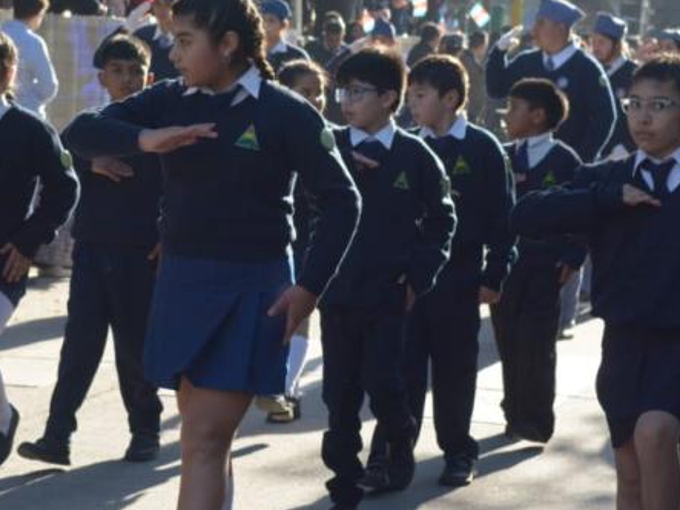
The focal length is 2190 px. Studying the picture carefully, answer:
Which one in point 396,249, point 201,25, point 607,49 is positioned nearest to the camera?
point 201,25

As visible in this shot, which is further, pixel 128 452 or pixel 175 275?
pixel 128 452

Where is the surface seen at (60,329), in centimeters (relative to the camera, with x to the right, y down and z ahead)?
(-154, 41, 1210)

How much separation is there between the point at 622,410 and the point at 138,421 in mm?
2804

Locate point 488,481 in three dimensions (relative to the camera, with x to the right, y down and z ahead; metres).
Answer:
(0.55, 0.84, 8.17)

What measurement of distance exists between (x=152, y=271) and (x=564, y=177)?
6.03 feet

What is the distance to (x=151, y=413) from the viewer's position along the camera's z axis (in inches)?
329

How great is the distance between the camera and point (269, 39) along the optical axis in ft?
41.5

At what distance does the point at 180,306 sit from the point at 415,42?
18304mm

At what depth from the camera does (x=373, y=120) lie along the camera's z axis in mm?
7466

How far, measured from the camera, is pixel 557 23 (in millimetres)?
12390

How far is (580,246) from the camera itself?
28.5ft

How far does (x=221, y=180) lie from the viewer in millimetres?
5598

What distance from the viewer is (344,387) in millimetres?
7371

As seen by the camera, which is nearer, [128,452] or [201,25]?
[201,25]

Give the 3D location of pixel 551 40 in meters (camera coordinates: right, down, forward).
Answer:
(1.19, -1.21, 12.40)

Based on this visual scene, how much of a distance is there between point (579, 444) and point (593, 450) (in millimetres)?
139

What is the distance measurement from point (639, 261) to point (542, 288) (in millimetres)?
3005

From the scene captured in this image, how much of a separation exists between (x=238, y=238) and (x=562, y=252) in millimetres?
3374

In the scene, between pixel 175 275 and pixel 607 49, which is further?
pixel 607 49

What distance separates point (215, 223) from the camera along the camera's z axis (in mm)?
5626

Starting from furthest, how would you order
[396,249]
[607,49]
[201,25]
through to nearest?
[607,49] → [396,249] → [201,25]

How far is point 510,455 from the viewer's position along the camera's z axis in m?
8.76
